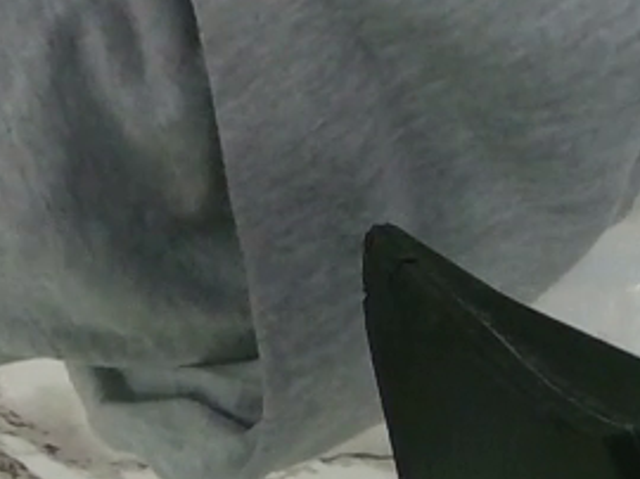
I'd like the distance from the camera to pixel (20, 50). Answer: 16.7 centimeters
Camera distance of pixel (494, 162)? Answer: 17.2 centimeters
Depth comparison between pixel (219, 240) and pixel (434, 430): which is farther? Answer: pixel (219, 240)
Determine whether pixel (378, 361) is located at a distance greater than 7 centimeters from the camera. (yes/no) Answer: yes
